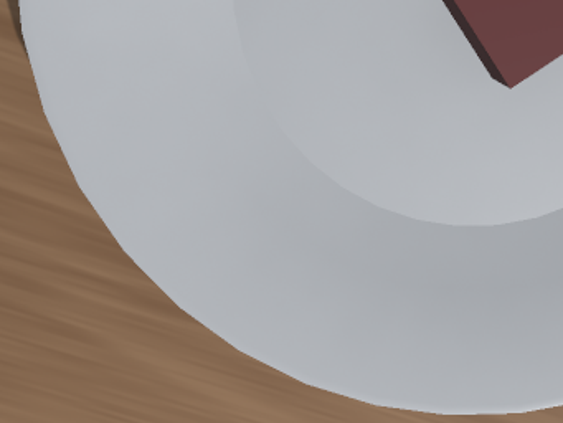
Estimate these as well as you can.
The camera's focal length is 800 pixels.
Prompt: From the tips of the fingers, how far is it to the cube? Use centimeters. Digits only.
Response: 12.8

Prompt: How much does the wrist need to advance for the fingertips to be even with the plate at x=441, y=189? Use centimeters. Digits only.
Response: 12.8

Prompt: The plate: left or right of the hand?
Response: right

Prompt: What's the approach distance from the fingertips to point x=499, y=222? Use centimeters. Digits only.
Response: 12.6

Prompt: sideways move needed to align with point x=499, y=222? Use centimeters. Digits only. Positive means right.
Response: +5.0

